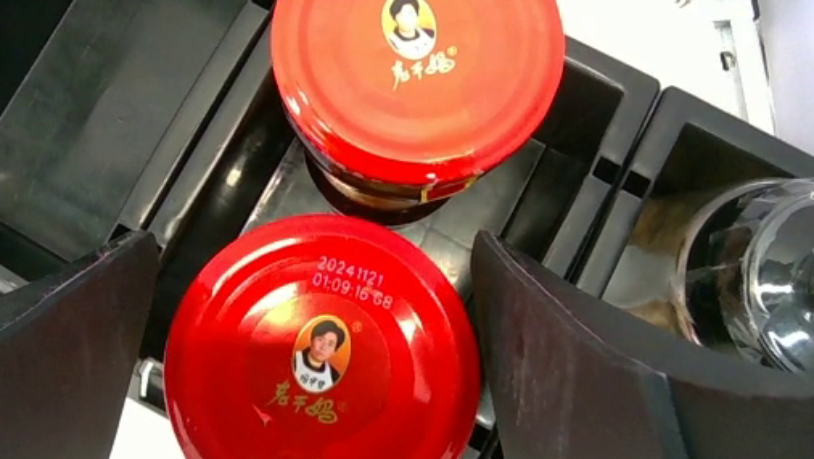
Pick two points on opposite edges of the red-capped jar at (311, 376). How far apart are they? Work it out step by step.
Physical span ≈ 6.3 cm
Edge pixels: (166, 376), (478, 376)
Apparent span = 478 − 166 = 312 px
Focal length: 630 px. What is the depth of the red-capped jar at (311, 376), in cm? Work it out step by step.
Depth = focal length × physical span / apparent span = 630 × 6.3 / 312 = 12.7 cm
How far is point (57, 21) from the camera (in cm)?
28.2
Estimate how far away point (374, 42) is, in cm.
13.1
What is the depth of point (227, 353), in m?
0.13
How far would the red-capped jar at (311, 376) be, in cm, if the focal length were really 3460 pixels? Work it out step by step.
Depth = focal length × physical span / apparent span = 3460 × 6.3 / 312 = 69.9 cm
